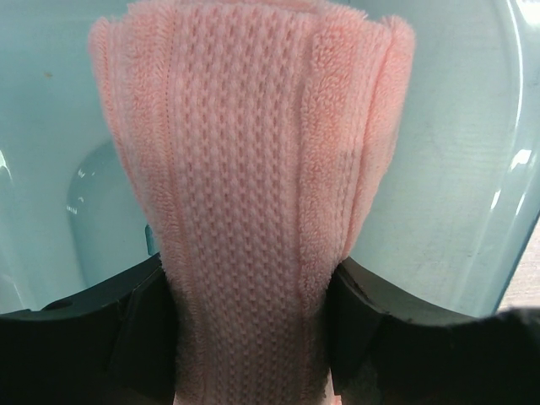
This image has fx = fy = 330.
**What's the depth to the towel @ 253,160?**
0.078 meters.

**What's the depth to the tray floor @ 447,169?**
0.174 meters.

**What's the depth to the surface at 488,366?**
0.037 meters.

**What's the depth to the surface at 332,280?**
0.100 meters.

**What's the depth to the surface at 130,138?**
0.079 meters.

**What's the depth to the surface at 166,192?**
0.083 meters.

